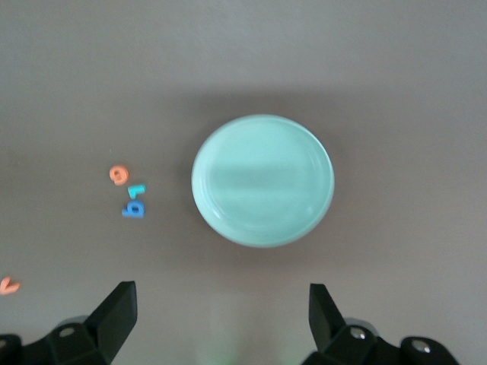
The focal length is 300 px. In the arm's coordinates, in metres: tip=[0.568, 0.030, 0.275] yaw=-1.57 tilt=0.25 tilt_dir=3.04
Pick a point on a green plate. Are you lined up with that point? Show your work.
Green plate: pixel (263, 179)
Where the gripper would land: (240, 156)
Offset right in the image: about 0.033 m
Offset up in the image: about -0.037 m
Image right, in the arm's axes = (cos(yaw), sin(yaw)) = (cos(-1.57), sin(-1.57)) = (0.001, -1.000)
Image up, in the arm's axes = (-sin(yaw), cos(yaw)) = (1.000, 0.001)
Move = offset right * image right + offset up * image up = 0.033 * (0.001, -1.000) + (-0.037) * (1.000, 0.001) = (-0.037, -0.033) m
Goal = tip + move = (0.568, 0.030) + (-0.037, -0.033) = (0.531, -0.003) m
Length of the move = sqrt((-0.037)^2 + (-0.033)^2) = 0.050 m
Lined up (within 0.02 m)? 0.050 >= 0.02, so no
